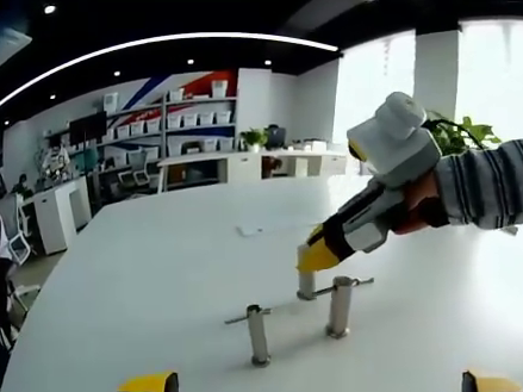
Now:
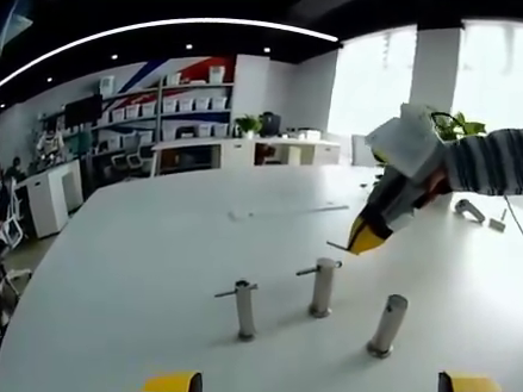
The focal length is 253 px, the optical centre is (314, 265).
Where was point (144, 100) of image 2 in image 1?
[149, 116]
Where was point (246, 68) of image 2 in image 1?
[248, 81]
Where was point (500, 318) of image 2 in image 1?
[519, 327]
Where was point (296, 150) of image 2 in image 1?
[302, 162]
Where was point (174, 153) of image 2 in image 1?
[181, 168]
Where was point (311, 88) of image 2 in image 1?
[314, 99]
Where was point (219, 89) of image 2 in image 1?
[223, 104]
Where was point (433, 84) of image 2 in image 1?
[434, 88]
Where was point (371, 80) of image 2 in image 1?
[373, 88]
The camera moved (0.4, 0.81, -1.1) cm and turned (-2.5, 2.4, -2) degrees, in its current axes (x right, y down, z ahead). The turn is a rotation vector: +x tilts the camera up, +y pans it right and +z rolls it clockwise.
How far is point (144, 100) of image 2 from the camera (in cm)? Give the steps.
Same point in image 1: (149, 116)
Lens distortion: too large to triangulate
Estimated depth ≈ 329.8 cm
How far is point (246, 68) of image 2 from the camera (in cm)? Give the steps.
Same point in image 1: (248, 81)
Lens distortion: too large to triangulate
Estimated depth ≈ 393.8 cm
